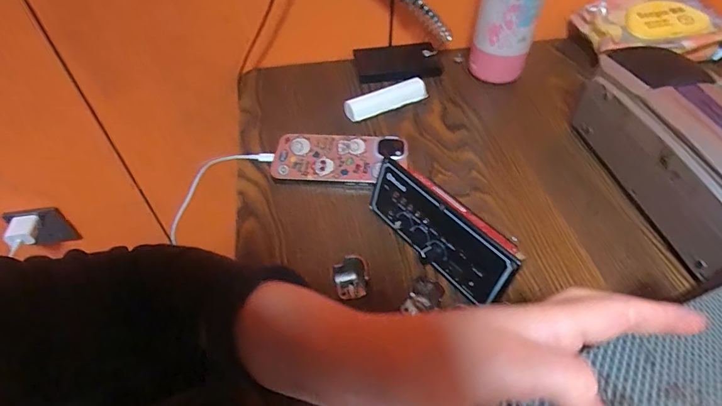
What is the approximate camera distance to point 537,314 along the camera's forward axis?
0.517ft

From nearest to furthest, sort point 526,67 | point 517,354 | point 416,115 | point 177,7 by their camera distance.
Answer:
point 517,354
point 177,7
point 416,115
point 526,67

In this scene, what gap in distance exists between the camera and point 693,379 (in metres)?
0.178

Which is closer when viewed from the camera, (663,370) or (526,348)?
(526,348)

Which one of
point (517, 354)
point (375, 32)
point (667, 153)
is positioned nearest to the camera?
point (517, 354)

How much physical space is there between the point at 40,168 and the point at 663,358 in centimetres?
76.9

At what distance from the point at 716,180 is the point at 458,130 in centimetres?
23.8

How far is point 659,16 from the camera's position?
1.775 feet

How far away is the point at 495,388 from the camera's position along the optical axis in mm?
138

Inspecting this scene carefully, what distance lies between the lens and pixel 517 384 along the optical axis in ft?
0.450

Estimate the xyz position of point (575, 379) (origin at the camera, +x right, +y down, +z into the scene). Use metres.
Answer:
(0.071, 0.058, 0.137)

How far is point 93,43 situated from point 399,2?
42.3 cm

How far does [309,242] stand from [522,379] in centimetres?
32.2

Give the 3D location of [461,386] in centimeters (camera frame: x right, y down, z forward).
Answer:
(3.4, 6.2, 14.0)

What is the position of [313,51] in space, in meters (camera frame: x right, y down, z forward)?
(-0.086, -0.274, 0.749)

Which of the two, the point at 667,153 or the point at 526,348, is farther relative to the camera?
the point at 667,153

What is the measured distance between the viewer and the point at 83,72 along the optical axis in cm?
64.7

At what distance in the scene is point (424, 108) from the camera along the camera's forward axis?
0.510 meters

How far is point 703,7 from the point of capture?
0.559m

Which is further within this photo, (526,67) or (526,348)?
(526,67)

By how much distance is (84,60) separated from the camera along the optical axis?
0.620 m

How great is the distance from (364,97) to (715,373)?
0.407m

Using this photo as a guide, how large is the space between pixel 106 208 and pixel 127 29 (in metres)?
0.336
